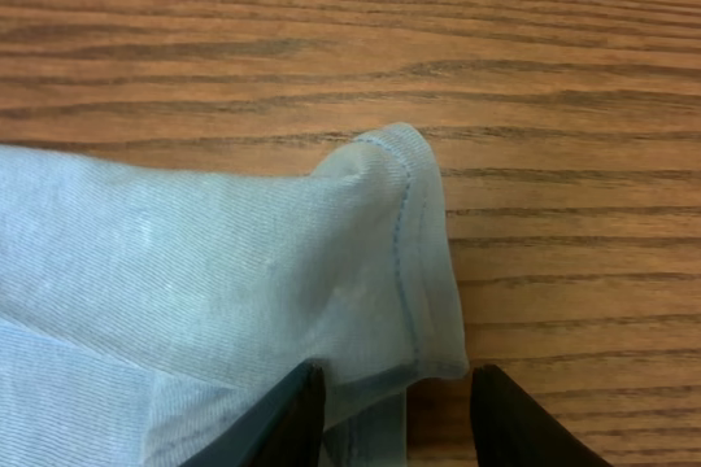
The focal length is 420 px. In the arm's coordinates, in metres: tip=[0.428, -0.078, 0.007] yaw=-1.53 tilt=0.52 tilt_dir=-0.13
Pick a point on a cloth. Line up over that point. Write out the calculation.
Cloth: at (179, 280)
Where the gripper would land: (390, 372)
Offset right in the picture: about -0.054 m
Offset up in the picture: about 0.023 m
Picture right, in the arm's axes = (cos(yaw), sin(yaw)) = (cos(-1.53), sin(-1.53)) = (0.041, -0.999)
Picture up, in the arm's axes = (-sin(yaw), cos(yaw)) = (0.999, 0.041)
Move = offset right * picture right + offset up * picture up = -0.054 * (0.041, -0.999) + 0.023 * (0.999, 0.041) = (0.021, 0.055) m
New position = tip + move = (0.428, -0.078) + (0.021, 0.055) = (0.449, -0.023) m
Length of the move = sqrt(0.021^2 + 0.055^2) = 0.059 m
Lined up to begin with (within 0.02 m)? 0.059 >= 0.02, so no
